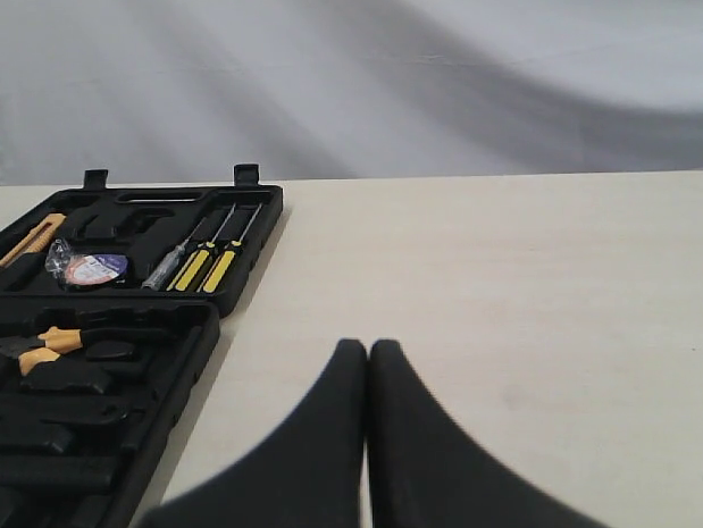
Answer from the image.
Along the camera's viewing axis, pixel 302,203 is 64 centimetres out.
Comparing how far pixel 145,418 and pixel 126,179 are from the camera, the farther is pixel 126,179.
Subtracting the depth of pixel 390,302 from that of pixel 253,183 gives 19 centimetres.
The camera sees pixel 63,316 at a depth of 45 centimetres.
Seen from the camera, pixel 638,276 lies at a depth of 47 centimetres.
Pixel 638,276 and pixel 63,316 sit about 47 centimetres from each other.
